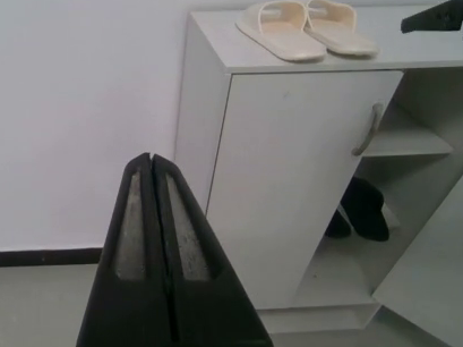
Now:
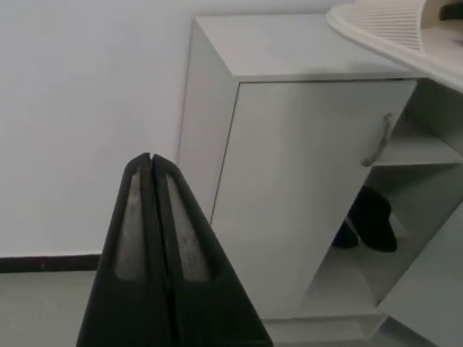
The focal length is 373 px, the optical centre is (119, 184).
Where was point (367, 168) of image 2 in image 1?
[357, 158]
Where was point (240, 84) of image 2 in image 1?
[233, 75]
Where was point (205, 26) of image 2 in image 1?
[200, 21]
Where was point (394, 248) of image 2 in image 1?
[386, 238]
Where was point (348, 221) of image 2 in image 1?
[340, 211]
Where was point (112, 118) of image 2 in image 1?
[110, 112]
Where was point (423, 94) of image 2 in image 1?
[411, 85]
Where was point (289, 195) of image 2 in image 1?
[282, 185]
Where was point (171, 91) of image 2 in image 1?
[167, 85]
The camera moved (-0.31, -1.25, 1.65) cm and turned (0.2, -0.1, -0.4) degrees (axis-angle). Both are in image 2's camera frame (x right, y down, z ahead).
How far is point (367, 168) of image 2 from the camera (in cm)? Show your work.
In image 1: (357, 158)
Lens distortion: small
Without the rotation = (357, 158) rotated by (-0.2, 0.1, 0.4) degrees = (358, 161)
Shift in x = 358 - 367 = -9 px, too small to triangulate
Depth: about 56.2 cm
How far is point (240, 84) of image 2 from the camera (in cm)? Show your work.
In image 1: (233, 75)
Lens distortion: small
Without the rotation = (233, 75) rotated by (-0.2, 0.1, 0.4) degrees = (234, 77)
Shift in y = 77 - 84 = -7 px, too small to triangulate
Depth: about 45.6 cm
